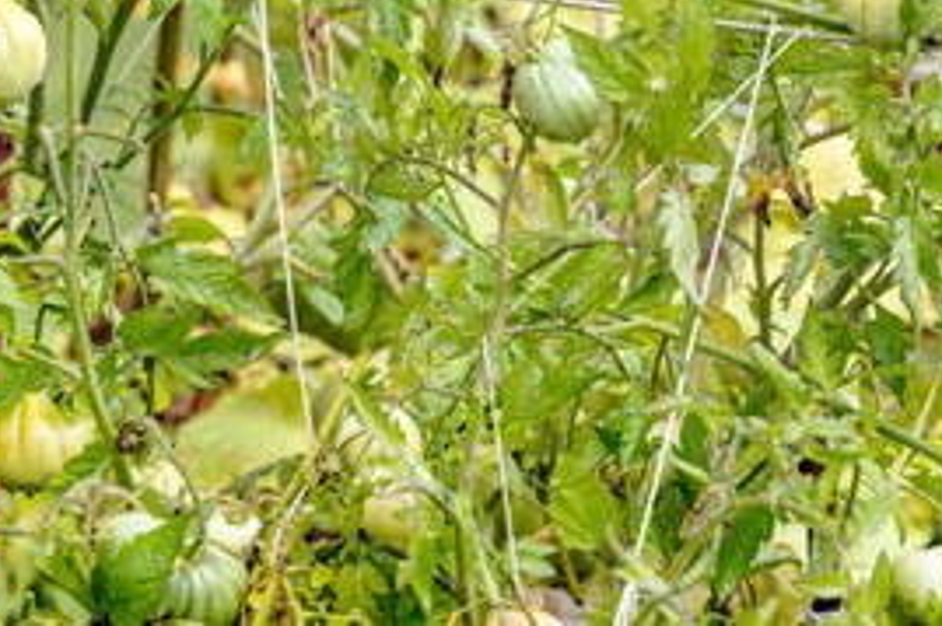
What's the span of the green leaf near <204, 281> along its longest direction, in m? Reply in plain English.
Judging from the image, the green leaf near <204, 281> is about 0.08 metres long.
